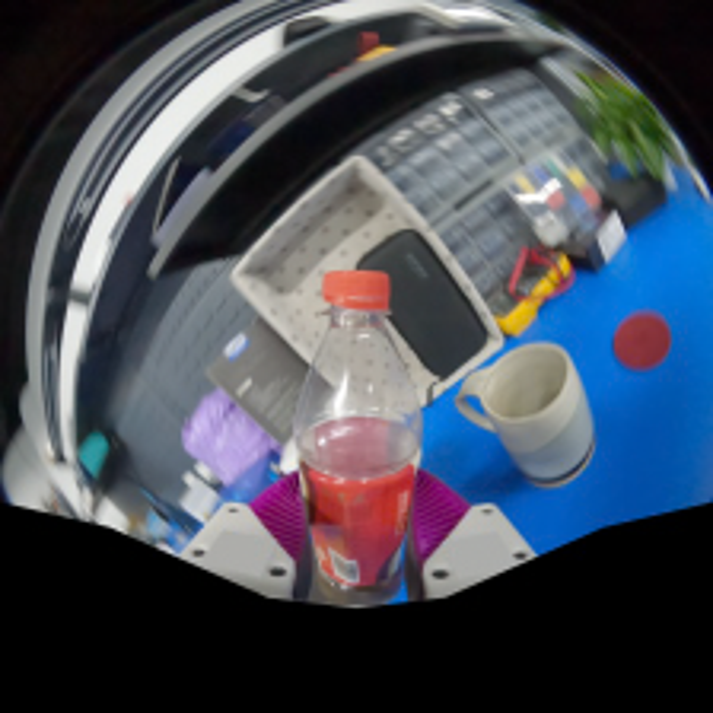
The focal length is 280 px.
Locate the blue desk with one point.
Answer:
(654, 431)

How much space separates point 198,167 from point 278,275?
0.285 metres

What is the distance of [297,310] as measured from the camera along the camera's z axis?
1.483 ft

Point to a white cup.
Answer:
(533,409)

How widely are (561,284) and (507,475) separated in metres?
0.308

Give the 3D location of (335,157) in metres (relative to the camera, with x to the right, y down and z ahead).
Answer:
(-0.049, -0.430, 0.492)

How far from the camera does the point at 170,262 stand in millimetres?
332

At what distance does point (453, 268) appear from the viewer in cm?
35.0

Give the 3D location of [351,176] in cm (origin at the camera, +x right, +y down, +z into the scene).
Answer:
(-0.9, -25.3, 33.7)

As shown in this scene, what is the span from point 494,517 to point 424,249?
327 mm

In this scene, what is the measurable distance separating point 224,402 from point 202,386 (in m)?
0.340

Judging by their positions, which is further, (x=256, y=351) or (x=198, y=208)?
(x=256, y=351)

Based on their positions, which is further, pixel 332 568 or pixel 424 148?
pixel 424 148

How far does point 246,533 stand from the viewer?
0.250 feet

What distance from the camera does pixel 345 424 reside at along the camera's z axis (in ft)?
0.318

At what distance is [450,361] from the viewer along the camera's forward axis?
0.401m

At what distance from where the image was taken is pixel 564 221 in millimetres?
329

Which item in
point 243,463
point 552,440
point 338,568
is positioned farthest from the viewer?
point 243,463

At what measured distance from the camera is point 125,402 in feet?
2.679
